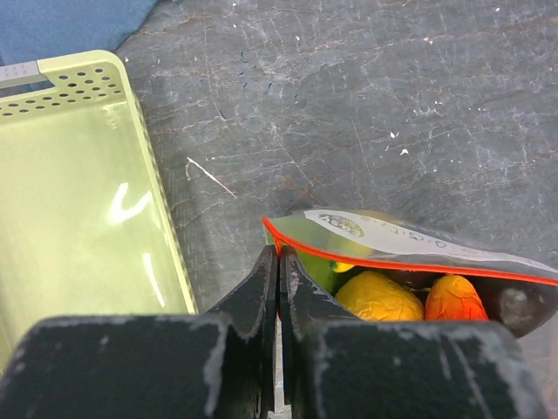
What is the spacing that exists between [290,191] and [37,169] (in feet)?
0.87

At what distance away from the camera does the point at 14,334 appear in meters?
0.34

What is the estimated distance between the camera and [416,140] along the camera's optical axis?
415 mm

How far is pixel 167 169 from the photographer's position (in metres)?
0.37

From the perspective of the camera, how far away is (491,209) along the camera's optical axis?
43.1cm

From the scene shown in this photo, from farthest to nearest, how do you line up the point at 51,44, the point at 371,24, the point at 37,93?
the point at 371,24
the point at 51,44
the point at 37,93

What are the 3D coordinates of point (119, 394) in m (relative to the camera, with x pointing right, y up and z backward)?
(-0.015, -0.016, -0.030)

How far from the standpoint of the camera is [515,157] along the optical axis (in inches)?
17.21

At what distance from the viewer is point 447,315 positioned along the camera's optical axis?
199mm

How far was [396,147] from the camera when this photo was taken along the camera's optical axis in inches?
16.16

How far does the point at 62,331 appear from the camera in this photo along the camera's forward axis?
33 mm

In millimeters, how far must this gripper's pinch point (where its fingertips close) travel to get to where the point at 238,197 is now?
238

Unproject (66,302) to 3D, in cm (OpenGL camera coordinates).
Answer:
(-22.6, -9.7, -34.9)

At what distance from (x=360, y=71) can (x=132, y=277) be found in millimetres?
348

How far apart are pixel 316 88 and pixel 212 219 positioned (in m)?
0.19

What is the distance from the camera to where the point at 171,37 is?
1.207ft

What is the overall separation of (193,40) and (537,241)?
0.49 meters

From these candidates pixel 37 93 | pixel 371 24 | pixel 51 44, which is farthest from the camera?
pixel 371 24

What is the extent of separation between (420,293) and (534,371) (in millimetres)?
359

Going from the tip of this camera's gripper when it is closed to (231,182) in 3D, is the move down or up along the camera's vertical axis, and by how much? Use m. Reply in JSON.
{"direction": "up", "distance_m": 0.048}

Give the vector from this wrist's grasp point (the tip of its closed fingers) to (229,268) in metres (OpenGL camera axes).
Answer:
(-0.058, -0.047, -0.229)

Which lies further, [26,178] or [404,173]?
[404,173]

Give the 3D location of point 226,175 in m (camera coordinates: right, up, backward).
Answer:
(-0.064, 0.038, -0.378)

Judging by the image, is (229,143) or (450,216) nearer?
(229,143)

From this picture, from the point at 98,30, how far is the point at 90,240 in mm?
216

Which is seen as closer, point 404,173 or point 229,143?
point 229,143

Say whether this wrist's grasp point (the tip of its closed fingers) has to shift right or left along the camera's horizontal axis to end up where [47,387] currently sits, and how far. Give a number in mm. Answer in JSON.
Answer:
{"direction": "left", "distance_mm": 19}
